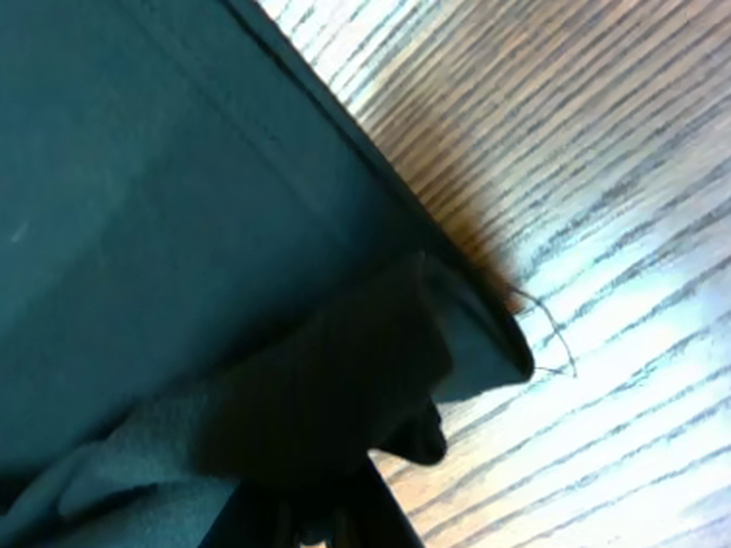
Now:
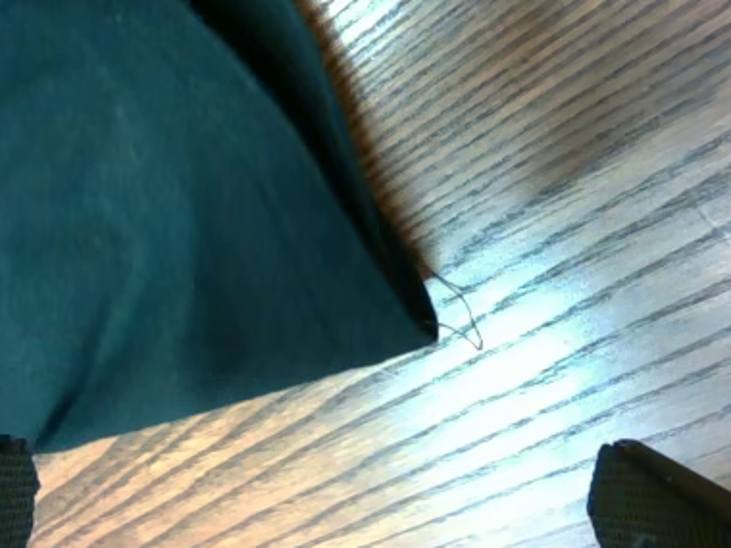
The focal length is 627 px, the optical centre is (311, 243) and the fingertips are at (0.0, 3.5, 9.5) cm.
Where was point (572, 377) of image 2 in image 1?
[665, 378]
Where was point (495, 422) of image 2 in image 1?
[590, 430]
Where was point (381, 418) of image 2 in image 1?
[471, 436]
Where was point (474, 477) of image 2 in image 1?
[576, 489]
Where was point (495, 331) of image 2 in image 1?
[578, 339]
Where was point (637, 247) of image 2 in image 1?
[717, 238]
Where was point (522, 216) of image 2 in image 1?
[588, 221]
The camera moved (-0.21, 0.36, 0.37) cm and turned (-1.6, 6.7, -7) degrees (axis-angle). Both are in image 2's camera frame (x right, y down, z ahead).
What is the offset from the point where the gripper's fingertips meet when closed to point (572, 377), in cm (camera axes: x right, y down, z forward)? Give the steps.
In image 1: (665, 378)
Lens distortion: small
Corrected for the turn = (665, 378) rotated by (1.6, -6.7, 7) degrees = (556, 388)
Disparity in x = 556 − 572 = -16 px
Pixels from centre = 556 − 311 = 245 px
Depth = (focal length × move right − pixels from centre × move ahead) / disparity = (627 × (-0.21) − 245 × 0.37) / (-16) = (-131.67 − 90.65) / (-16) = -222.32 / (-16) = 13.9 cm
Right of the camera = (x − centre x) × depth / focal length = (572 − 311) × 13.9 / 627 = 5.8 cm
Down from the camera = (y − centre y) × depth / focal length = (377 − 243) × 13.9 / 627 = 3.0 cm
Offset = (right, down, depth) − fingertips = (5.8, 3.0, 13.9) − (0.0, 3.5, 9.5) = (5.8, -0.5, 4.4) cm
Would closing now pinch that exact spot? no
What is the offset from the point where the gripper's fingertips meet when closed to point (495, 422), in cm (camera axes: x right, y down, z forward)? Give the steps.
In image 1: (590, 430)
Lens distortion: small
Corrected for the turn = (590, 430) rotated by (1.6, -6.7, 7) degrees = (482, 430)
Disparity in x = 482 − 495 = -13 px
Pixels from centre = 482 − 311 = 171 px
Depth = (focal length × move right − pixels from centre × move ahead) / disparity = (627 × (-0.21) − 171 × 0.37) / (-13) = (-131.67 − 63.27) / (-13) = -194.94 / (-13) = 15.0 cm
Right of the camera = (x − centre x) × depth / focal length = (495 − 311) × 15.0 / 627 = 4.4 cm
Down from the camera = (y − centre y) × depth / focal length = (422 − 243) × 15.0 / 627 = 4.3 cm
Offset = (right, down, depth) − fingertips = (4.4, 4.3, 15.0) − (0.0, 3.5, 9.5) = (4.4, 0.8, 5.5) cm
Would closing now pinch that exact spot? no
